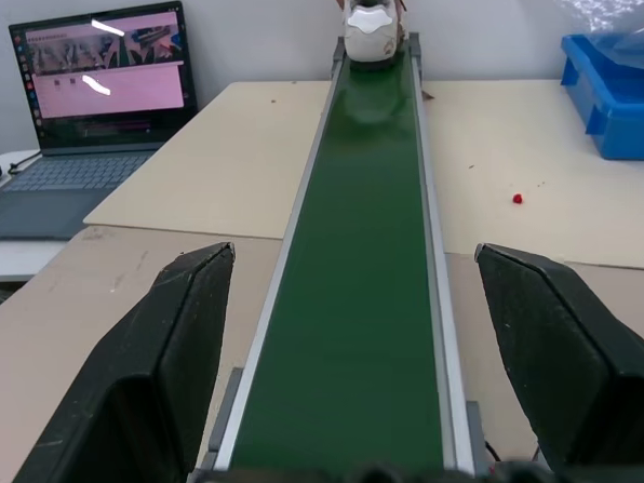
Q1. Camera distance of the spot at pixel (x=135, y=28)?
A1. 26.8 in

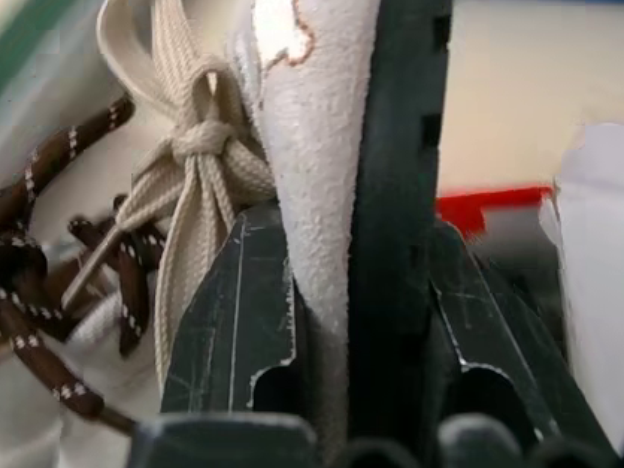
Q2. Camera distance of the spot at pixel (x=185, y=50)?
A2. 4.4 in

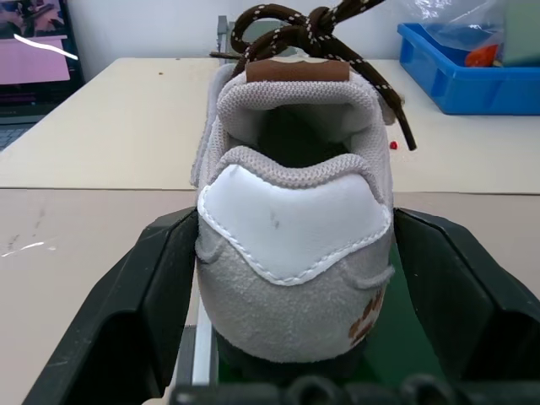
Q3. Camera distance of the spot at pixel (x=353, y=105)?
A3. 3.3 in

